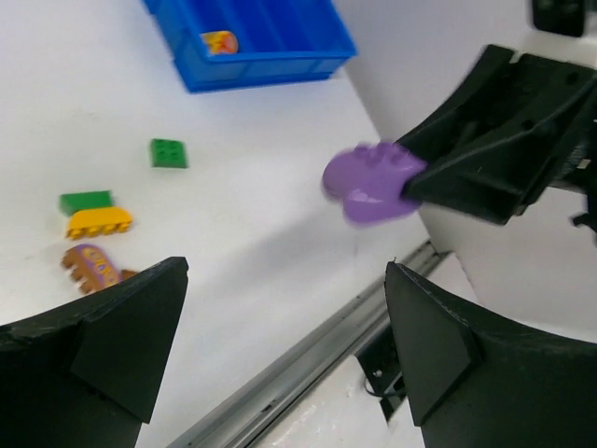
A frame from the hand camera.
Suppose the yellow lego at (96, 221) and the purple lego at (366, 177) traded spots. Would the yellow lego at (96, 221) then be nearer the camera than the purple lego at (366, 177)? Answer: Yes
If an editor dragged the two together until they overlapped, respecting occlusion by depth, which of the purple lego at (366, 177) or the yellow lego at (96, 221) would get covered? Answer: The yellow lego
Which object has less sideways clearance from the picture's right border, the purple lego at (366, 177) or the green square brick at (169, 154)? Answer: The purple lego
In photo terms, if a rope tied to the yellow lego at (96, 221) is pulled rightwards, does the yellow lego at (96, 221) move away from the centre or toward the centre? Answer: Toward the centre
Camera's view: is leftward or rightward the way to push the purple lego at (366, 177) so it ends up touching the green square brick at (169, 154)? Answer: Leftward
